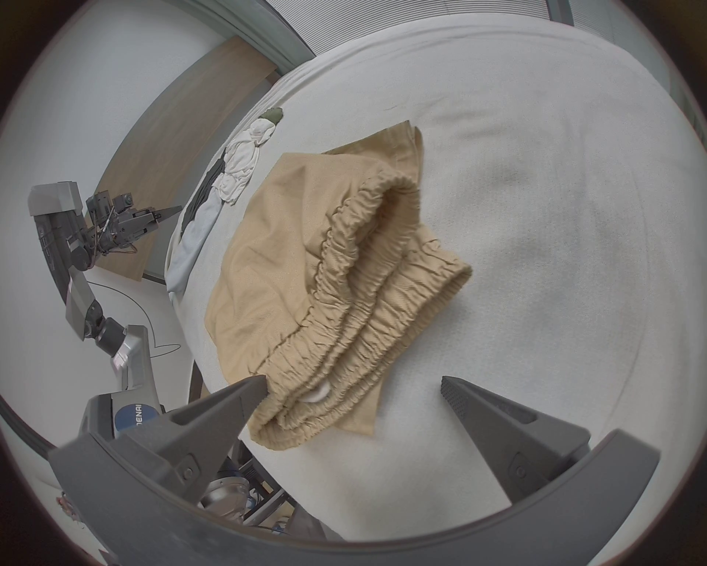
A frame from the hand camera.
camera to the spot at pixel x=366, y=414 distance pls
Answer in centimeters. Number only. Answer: 9.9
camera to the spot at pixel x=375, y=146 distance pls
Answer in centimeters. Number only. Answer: 15.9
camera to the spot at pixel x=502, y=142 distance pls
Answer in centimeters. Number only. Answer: 10.3
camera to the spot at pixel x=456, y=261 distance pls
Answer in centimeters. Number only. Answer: 8.0
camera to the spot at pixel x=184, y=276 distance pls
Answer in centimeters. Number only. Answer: 38.0
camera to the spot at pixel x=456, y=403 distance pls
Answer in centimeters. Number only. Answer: 7.3
